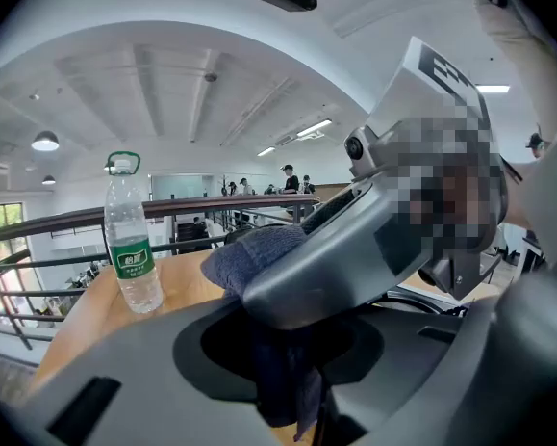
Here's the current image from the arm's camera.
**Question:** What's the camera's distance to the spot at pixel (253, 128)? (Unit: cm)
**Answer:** About 422.5 centimetres from the camera.

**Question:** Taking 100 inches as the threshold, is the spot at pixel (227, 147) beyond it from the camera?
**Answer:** Yes

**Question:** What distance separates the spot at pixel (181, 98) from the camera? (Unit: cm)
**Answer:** It's about 241.1 centimetres away.

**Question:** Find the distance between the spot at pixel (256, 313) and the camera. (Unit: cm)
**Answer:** I'd estimate 6.2 centimetres.

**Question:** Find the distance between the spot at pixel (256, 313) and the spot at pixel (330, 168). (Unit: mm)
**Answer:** Best guess: 5011 millimetres.

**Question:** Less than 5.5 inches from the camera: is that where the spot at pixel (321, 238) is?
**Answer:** Yes

